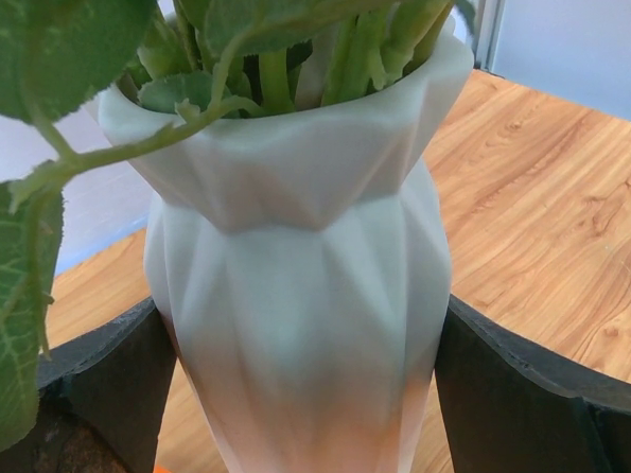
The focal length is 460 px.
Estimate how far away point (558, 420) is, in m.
0.073
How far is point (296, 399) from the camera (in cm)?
9.6
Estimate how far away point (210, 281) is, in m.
0.087
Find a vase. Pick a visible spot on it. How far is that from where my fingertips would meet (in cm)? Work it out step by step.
Where the fingertips would meet: pixel (307, 300), depth ≈ 14.9 cm
Vase: pixel (298, 252), depth ≈ 8.1 cm
Ahead = object depth - fingertip depth = 8.1 - 14.9 = -6.8 cm
Right of the fingertips ≈ -0.1 cm
Down from the fingertips ≈ -1.6 cm
Distance = √(ahead² + right² + down²) = √((-6.8)² + (-0.1)² + (-1.6)²) = 7.0 cm
